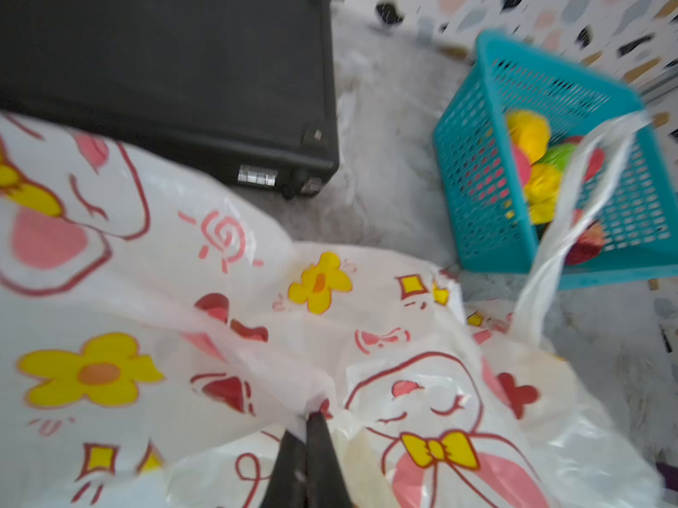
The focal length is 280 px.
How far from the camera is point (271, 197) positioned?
27.8cm

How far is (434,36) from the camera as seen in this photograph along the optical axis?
0.45 meters

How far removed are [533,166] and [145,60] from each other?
0.45 m

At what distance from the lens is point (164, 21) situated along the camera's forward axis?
206 millimetres

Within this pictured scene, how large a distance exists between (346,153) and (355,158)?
0.01 metres

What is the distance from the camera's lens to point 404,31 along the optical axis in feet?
1.43

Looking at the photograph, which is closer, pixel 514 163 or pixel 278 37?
pixel 278 37

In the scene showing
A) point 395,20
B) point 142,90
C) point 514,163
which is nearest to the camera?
point 142,90

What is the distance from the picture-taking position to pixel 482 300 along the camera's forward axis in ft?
1.17

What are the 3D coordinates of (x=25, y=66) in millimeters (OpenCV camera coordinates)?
(-191, -107, 157)

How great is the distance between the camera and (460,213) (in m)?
0.36

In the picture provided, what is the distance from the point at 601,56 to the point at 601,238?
0.33 metres

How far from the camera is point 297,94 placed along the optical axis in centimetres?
24.7

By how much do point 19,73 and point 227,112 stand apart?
0.396ft

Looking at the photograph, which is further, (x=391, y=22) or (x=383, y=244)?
(x=391, y=22)

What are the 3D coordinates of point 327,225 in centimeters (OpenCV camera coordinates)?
(-1.4, -2.8, 30.2)

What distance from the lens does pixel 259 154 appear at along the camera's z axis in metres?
0.22
